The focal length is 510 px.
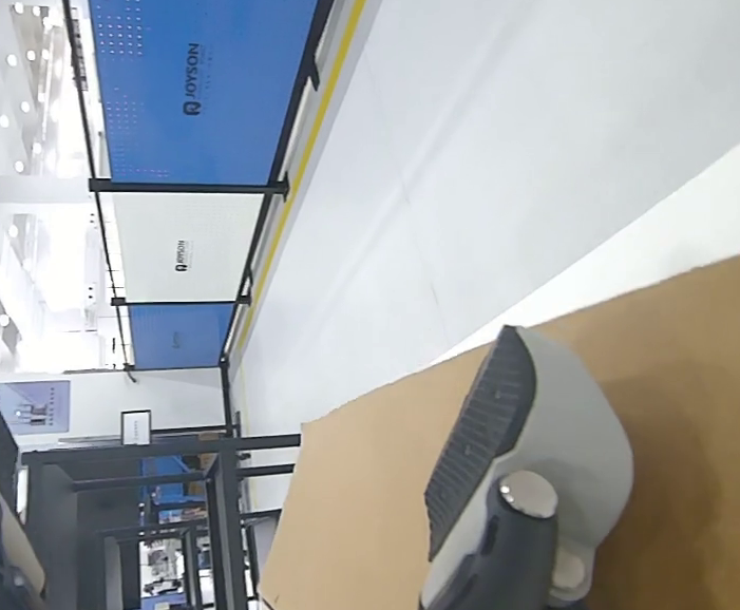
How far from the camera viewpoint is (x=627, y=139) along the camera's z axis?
3.409 feet

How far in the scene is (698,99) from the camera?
36.00 inches

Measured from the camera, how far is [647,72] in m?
0.996

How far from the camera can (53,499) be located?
30.50 inches

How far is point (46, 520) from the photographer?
736 millimetres
